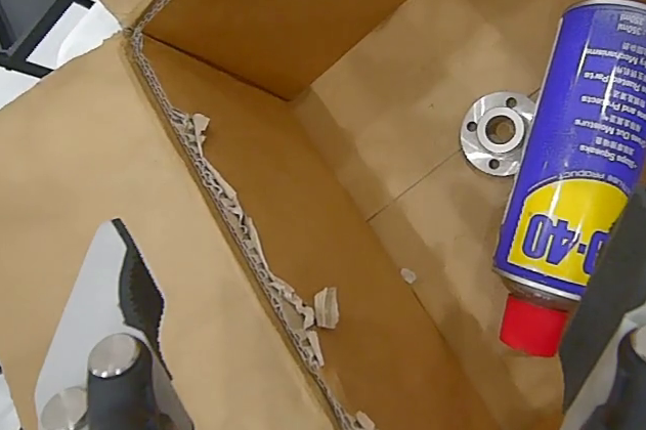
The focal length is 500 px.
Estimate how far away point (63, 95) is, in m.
0.243
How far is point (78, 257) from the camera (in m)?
0.222
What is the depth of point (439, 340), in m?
0.330
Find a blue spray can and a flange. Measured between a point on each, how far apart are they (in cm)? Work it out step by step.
Blue spray can: at (584, 142), depth ≈ 25.9 cm
Flange: at (498, 134), depth ≈ 33.7 cm
Offset in the image plane ≈ 3.1 cm
Depth offset = 33.7 − 25.9 = 7.8 cm
Distance = √(offset in the image plane² + depth offset²) = √(3.1² + 7.8²) = 8.4 cm
